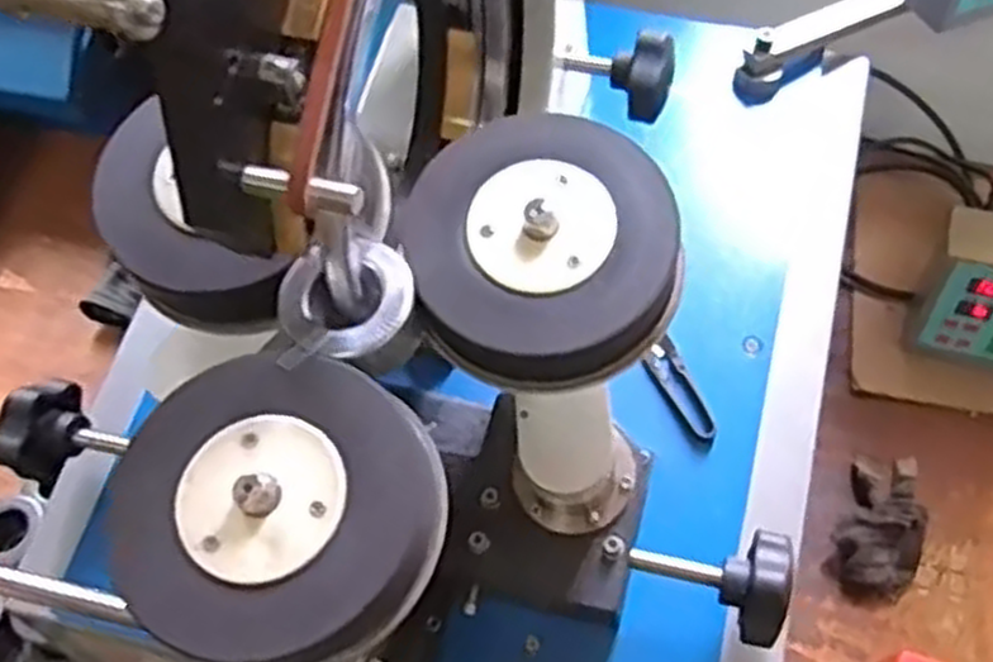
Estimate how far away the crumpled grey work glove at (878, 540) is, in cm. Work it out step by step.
Edge pixels: (896, 460), (868, 604)
Actual span ≈ 12.4 cm
Apparent span = √((896 - 868)² + (604 - 460)²) = 147 px
Focal length ≈ 970 px
Distance = focal length · actual span / apparent span = 970 · 12.4 / 147 = 81.8 cm
